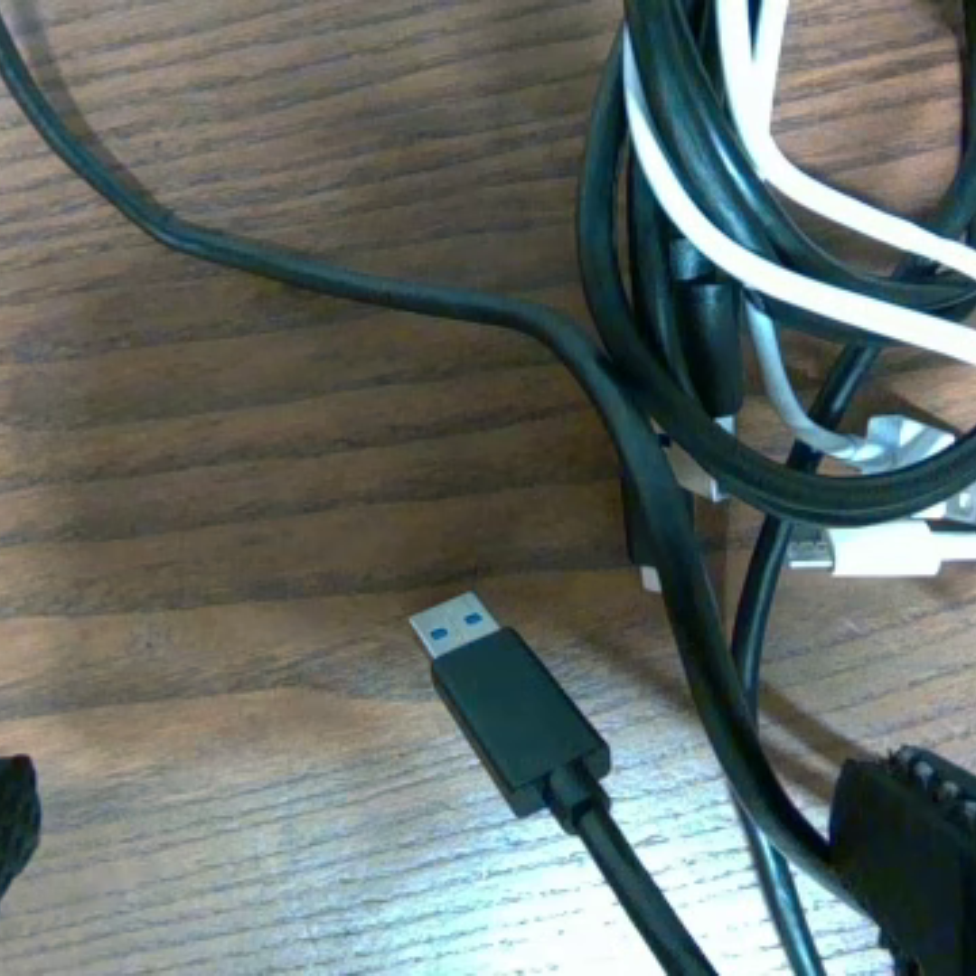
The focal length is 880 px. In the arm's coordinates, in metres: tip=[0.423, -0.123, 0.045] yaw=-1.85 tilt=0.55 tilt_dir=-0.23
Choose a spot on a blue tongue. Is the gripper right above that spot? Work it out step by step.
Blue tongue: pixel (440, 633)
Where the gripper would land: (443, 720)
Error right in the image ≈ -0.001 m
Error up in the image ≈ 0.014 m
Image right, in the arm's axes = (cos(yaw), sin(yaw)) = (cos(-1.85), sin(-1.85)) = (-0.276, -0.961)
Image up, in the arm's axes = (-sin(yaw), cos(yaw)) = (0.961, -0.276)
Move = error right × image right + error up × image up = -0.001 × (-0.276, -0.961) + 0.014 × (0.961, -0.276) = (0.014, -0.003) m
Goal = tip + move = (0.423, -0.123) + (0.014, -0.003) = (0.437, -0.126) m
Distance to move = √(0.014² + (-0.003)²) = 0.014 m
Lined up (within 0.02 m)? 0.014 < 0.02, so yes
